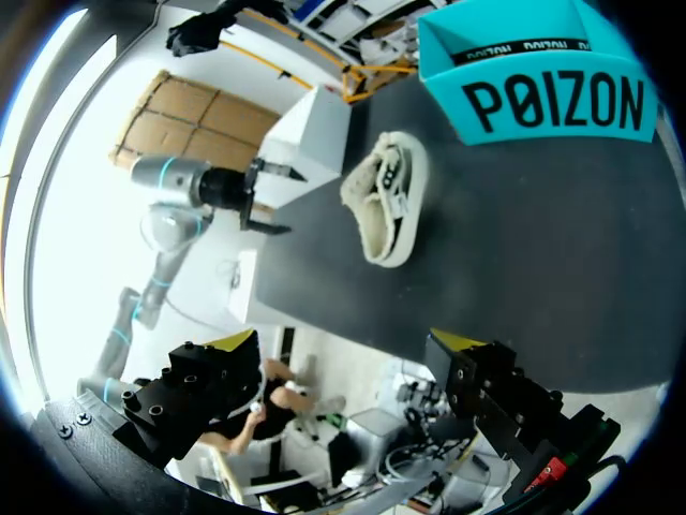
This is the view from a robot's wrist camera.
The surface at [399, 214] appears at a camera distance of 34.4 cm.
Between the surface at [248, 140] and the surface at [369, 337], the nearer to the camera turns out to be the surface at [369, 337].
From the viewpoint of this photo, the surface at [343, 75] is 167.1 cm away.
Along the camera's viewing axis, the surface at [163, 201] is 31.8 cm out.
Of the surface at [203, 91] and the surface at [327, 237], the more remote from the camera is the surface at [203, 91].
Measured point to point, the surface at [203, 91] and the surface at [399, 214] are 183.7 cm apart.
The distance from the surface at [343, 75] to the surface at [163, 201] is 211.2 cm.
